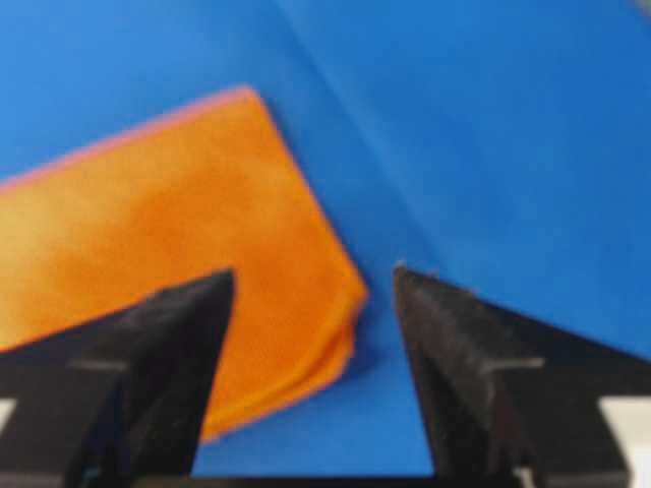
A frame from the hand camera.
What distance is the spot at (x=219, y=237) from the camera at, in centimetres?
30.8 cm

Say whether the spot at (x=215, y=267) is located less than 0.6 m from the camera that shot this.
Yes

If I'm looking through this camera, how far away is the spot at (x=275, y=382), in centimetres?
28.2 cm

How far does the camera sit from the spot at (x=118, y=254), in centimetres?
30.6 cm

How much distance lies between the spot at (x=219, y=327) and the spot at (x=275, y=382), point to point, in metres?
0.147 m

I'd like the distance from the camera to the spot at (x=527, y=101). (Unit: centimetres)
32.5 cm

